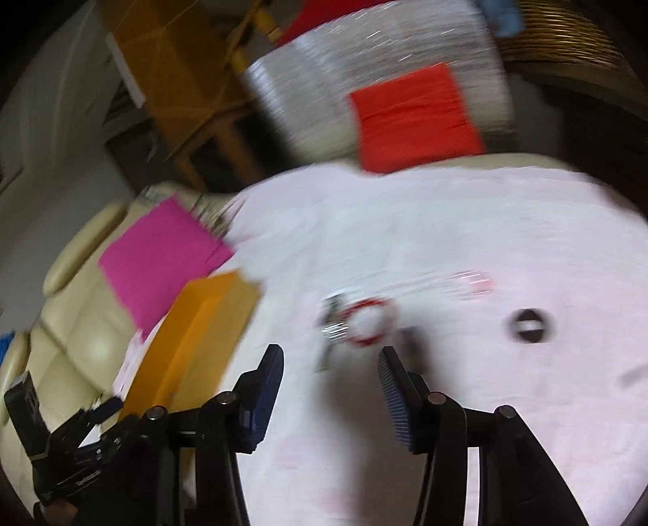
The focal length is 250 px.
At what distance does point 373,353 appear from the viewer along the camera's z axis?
24.7 centimetres

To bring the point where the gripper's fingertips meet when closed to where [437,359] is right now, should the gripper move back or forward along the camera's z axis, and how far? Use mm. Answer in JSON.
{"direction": "forward", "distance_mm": 80}

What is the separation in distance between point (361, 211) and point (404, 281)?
240 mm

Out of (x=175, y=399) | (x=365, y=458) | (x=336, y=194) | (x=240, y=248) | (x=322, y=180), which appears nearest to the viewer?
(x=365, y=458)

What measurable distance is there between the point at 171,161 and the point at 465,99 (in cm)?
133.6

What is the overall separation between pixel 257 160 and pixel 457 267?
985mm

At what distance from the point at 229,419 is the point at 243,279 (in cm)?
34.3

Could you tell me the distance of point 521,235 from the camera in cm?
25.5

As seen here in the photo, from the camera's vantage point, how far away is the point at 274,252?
0.545 meters

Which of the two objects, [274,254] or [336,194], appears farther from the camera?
[336,194]

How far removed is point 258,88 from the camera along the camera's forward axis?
2.651 ft

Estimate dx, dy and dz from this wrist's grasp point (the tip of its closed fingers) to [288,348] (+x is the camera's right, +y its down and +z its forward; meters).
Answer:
(-0.051, 0.045, 0.178)

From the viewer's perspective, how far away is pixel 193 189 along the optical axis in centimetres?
108.7

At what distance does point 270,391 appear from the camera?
8.9 centimetres

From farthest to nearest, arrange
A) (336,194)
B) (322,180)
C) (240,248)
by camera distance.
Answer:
(240,248), (322,180), (336,194)

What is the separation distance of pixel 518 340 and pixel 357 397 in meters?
0.166

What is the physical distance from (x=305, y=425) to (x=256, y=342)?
0.161 meters

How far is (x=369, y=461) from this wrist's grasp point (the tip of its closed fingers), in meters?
0.126

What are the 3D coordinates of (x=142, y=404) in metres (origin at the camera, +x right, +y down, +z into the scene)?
(-0.361, 0.233, 0.345)

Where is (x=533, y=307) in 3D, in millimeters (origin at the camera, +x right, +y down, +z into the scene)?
(212, 23, 191)

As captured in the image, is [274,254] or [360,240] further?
[274,254]

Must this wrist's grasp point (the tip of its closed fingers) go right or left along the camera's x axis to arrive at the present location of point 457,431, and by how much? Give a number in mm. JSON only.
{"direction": "right", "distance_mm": 39}

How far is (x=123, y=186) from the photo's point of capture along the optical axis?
2.992 meters

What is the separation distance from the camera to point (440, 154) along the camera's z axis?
1.984ft

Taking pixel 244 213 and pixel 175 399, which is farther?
pixel 244 213

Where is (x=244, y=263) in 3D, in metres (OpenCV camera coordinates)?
(-0.202, -0.052, 0.582)

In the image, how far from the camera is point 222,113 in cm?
78.6
